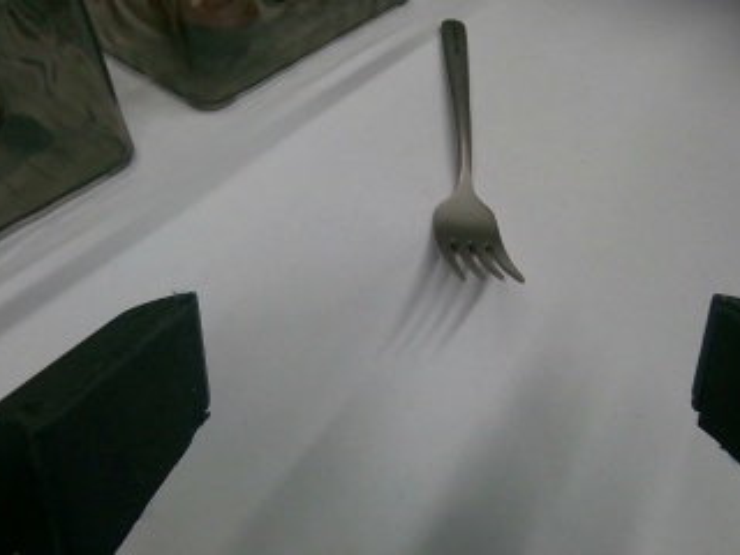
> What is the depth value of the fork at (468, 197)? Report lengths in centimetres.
Roughly 18.5 centimetres
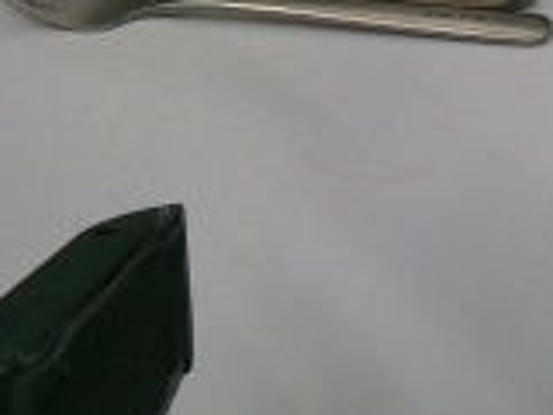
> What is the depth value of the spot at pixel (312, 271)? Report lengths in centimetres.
Roughly 17.0 centimetres
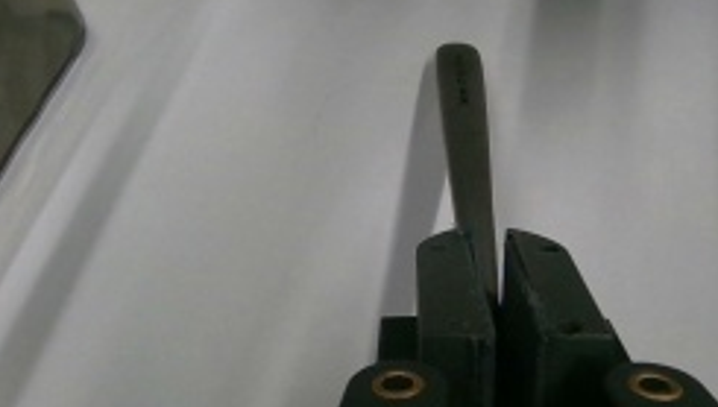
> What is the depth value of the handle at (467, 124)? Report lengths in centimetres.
Roughly 17.4 centimetres
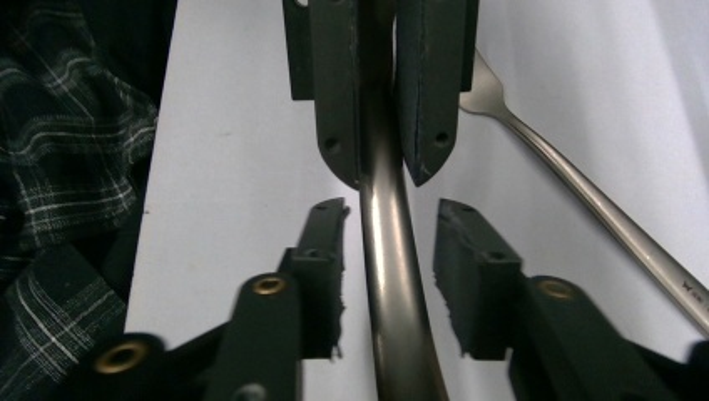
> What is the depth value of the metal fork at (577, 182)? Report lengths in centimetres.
Roughly 14.4 centimetres
